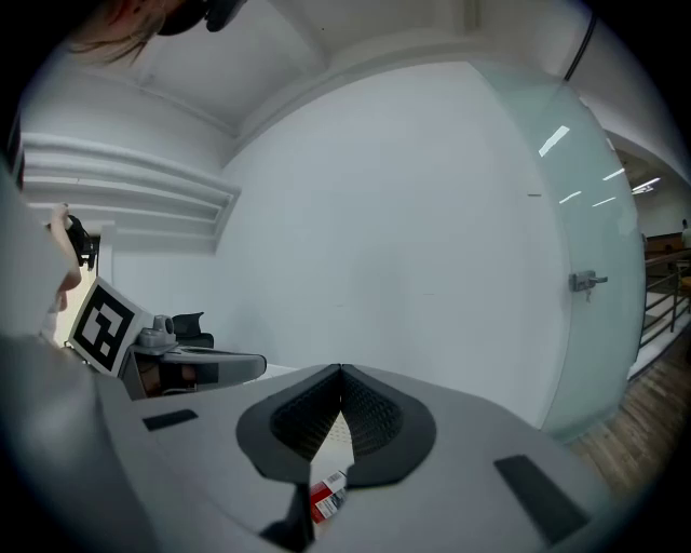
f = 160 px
**Please compute the straight-line distance between the spot at column 349, row 254 and the spot at column 300, row 181. (Unit: meters) Round it. Return JSON.**
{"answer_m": 0.57}

**checking depth order, the spot at column 417, row 190 or the spot at column 311, row 216 nearer the camera? Return JSON.**
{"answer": "spot at column 417, row 190"}

**Estimate the camera's range to the spot at column 349, row 254. (Unit: meters) Round it. Return JSON.**
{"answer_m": 0.81}

**What distance is the spot at column 300, row 181 from the camera at, in meters? Round it. Return JSON.**
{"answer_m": 0.90}

